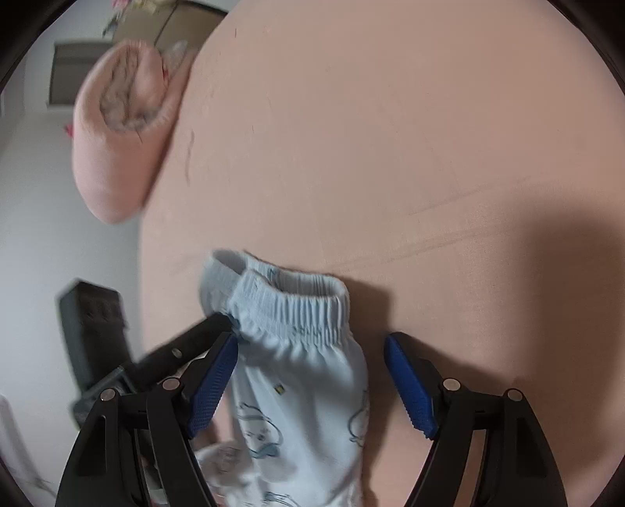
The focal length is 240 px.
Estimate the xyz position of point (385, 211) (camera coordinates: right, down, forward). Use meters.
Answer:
(0.035, -0.029, 0.109)

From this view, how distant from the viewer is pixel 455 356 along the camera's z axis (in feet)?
0.277

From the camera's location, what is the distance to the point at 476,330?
0.254 ft

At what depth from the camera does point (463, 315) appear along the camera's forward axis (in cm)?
8.2

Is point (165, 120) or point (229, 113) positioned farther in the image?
point (165, 120)

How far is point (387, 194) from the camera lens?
4.23 inches

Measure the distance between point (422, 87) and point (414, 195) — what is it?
0.060 meters

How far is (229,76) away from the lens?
0.266 metres

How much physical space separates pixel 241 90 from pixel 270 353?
0.291m

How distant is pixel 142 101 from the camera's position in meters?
0.450

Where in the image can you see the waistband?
(296, 308)

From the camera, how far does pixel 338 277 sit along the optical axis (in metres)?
0.131

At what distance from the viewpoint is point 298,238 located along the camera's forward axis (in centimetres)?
15.3

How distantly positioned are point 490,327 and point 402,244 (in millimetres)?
53

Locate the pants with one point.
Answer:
[304,410]

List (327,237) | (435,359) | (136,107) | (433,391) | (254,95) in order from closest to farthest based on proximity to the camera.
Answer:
(433,391), (435,359), (327,237), (254,95), (136,107)

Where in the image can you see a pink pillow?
(124, 129)

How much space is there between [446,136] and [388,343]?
0.320 feet

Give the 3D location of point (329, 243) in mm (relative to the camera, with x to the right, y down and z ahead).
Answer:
(10, -16, 135)

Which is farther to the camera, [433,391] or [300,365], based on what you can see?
[300,365]
